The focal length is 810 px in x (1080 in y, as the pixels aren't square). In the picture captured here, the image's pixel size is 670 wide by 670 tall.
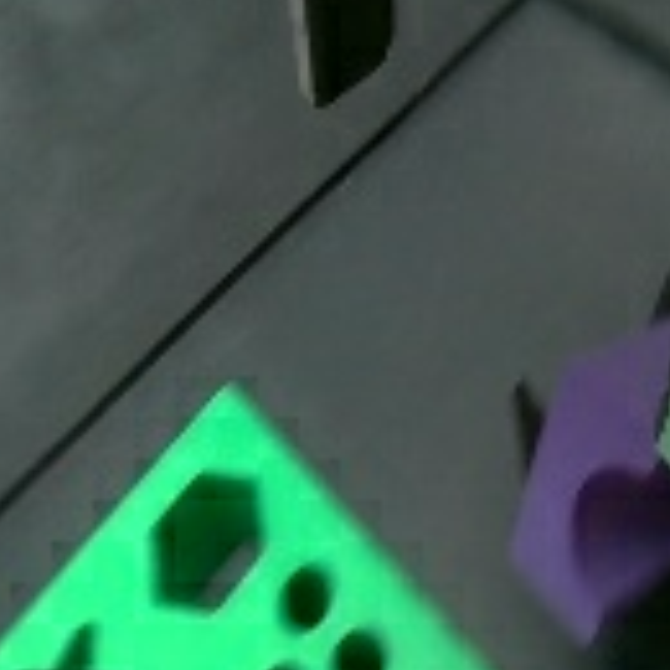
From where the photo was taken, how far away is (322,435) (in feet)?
1.37

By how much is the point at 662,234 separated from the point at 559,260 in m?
0.06

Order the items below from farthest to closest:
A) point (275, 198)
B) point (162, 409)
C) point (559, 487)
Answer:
point (275, 198), point (162, 409), point (559, 487)

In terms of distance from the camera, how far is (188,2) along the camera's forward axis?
0.48 metres

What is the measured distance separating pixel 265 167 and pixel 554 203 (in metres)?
0.17

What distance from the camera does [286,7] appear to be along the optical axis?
49.0 cm

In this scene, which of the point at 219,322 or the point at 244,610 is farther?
the point at 219,322

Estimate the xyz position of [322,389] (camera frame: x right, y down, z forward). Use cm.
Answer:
(-0.6, 2.2, 43.2)

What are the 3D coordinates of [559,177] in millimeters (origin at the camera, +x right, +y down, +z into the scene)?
(129, -68, 456)

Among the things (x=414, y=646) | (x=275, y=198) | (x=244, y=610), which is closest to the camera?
(x=414, y=646)

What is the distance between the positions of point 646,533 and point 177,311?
0.29m

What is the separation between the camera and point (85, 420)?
462 mm

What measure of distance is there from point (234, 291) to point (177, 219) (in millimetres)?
44

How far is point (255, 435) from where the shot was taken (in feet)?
1.20

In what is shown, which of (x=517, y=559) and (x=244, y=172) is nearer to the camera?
(x=517, y=559)

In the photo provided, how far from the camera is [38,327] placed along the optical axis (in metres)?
0.46

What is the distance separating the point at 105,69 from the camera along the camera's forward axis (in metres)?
0.47

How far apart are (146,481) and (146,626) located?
0.05m

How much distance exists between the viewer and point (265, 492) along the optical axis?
350 mm

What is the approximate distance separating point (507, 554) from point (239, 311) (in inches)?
7.73

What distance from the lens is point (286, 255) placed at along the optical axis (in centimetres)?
48.8

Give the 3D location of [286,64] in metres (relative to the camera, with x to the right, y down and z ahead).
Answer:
(-0.027, -0.119, 0.490)

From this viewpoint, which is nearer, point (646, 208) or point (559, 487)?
point (559, 487)
